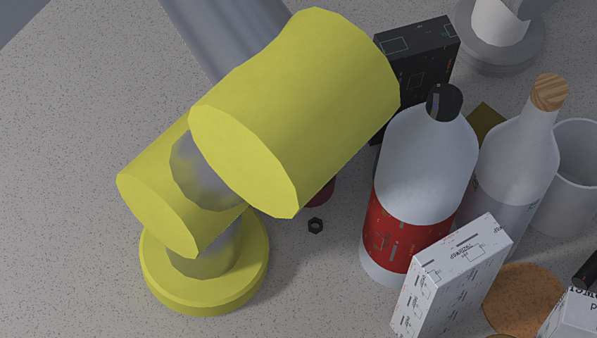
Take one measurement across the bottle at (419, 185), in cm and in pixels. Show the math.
True size ≈ 8.5 cm
Opposite edges: (376, 169), (460, 201)
Size in the image = √((460 - 376)² + (201 - 169)²) = 90 px
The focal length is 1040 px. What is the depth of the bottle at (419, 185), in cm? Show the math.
Depth = focal length · true size / size in the image = 1040 · 8.5 / 90 = 98.2 cm
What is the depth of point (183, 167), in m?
0.89
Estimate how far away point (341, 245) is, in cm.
116.0
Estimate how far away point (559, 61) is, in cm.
129.9
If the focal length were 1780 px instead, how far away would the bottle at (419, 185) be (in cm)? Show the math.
Depth = focal length · true size / size in the image = 1780 · 8.5 / 90 = 168.1 cm
